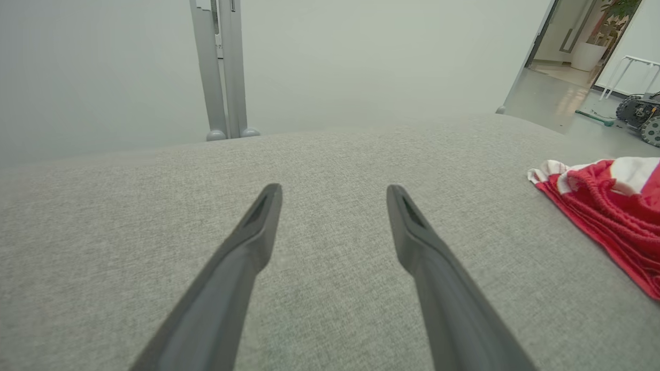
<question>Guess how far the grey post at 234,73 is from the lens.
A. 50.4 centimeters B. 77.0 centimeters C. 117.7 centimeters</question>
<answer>A</answer>
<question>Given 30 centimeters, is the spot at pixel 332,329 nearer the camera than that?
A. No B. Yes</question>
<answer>B</answer>
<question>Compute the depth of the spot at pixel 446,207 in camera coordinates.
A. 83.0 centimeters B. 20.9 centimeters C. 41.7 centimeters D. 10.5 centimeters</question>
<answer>B</answer>
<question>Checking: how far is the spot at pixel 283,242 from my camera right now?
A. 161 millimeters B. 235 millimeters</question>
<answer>A</answer>
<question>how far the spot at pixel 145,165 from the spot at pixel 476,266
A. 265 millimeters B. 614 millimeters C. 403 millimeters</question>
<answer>A</answer>
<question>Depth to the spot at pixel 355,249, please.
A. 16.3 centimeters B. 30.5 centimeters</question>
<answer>A</answer>
